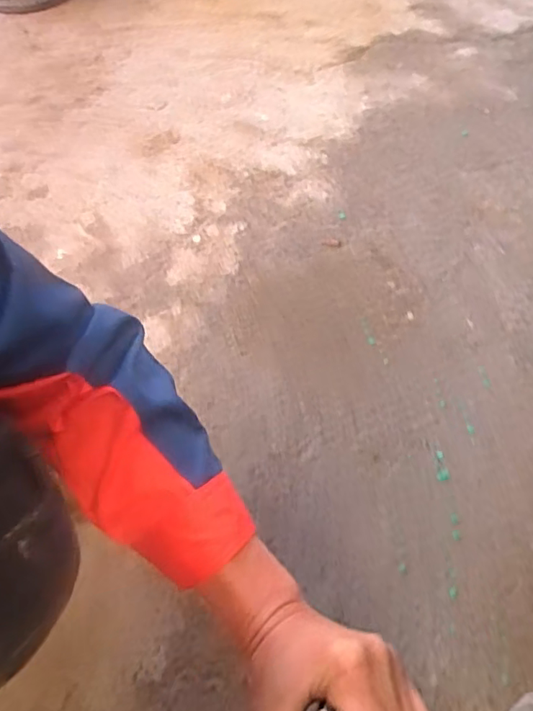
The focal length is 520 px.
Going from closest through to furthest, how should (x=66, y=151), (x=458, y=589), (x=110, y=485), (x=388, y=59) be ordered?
(x=110, y=485) < (x=458, y=589) < (x=66, y=151) < (x=388, y=59)

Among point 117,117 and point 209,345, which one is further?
point 117,117

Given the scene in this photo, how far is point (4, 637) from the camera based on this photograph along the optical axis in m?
0.233

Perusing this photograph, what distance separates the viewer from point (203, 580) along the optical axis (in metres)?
0.372

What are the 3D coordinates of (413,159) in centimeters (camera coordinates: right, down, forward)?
(26.0, -35.3, 87.9)

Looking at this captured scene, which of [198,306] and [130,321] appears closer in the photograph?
[130,321]

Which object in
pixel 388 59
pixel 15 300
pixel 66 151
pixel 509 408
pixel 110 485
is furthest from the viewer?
pixel 388 59

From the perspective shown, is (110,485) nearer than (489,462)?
Yes

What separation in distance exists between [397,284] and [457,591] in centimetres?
39.8

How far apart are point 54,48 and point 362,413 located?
925mm

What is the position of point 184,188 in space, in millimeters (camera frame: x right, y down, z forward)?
(-134, -283, 833)

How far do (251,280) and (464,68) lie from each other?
667mm

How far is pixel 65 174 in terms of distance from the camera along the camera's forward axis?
83.7cm

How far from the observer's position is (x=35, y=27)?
1.007m

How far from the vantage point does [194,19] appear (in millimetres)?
1047

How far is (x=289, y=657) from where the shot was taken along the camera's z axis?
1.103 ft

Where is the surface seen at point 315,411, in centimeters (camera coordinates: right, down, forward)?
(6.4, 6.5, 69.0)

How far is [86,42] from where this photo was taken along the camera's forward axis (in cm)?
98.2

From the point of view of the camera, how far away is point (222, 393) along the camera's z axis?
2.301 ft

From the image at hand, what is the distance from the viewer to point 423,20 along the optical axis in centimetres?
107.1

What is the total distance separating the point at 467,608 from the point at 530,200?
0.622m

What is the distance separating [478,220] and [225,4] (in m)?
0.745

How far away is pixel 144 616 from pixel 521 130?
981 millimetres
